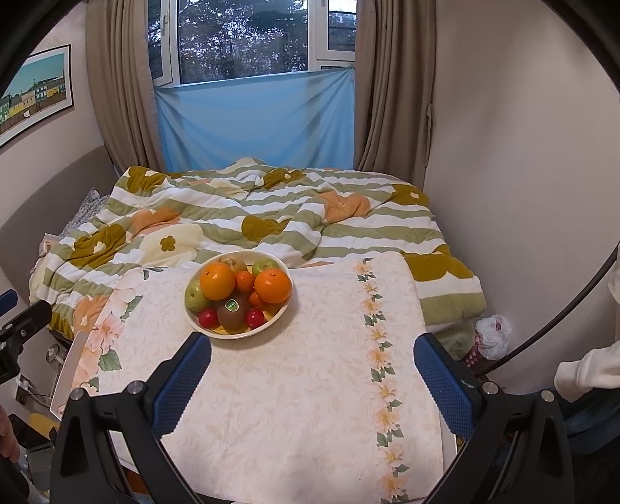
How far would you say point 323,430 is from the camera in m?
0.252

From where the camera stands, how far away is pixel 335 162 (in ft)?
5.122

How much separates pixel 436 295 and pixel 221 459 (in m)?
0.582

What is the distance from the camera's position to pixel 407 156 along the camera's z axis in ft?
4.398

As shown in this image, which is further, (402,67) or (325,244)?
(402,67)

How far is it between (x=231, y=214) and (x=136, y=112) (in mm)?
1084

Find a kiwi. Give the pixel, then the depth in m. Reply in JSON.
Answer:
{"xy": [232, 312], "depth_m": 0.349}

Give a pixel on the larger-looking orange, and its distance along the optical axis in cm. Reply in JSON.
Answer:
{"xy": [217, 280], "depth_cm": 34.2}

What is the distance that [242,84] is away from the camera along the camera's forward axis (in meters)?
1.203

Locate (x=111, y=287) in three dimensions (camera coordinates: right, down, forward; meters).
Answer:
(-0.748, 0.118, 0.679)

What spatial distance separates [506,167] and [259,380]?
941 mm

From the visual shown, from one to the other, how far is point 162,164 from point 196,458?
1677mm

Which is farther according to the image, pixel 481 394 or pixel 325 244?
pixel 325 244

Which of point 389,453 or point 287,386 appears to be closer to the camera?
point 389,453

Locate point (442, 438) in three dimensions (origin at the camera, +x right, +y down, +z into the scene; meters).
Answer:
(0.186, 0.255, 0.224)

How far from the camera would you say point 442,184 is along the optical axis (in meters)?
1.096

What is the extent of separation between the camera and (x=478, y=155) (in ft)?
2.467

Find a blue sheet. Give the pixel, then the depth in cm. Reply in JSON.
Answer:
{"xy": [255, 123], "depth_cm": 137.6}

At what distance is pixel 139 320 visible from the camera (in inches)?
14.73

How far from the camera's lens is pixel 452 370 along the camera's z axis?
72 millimetres
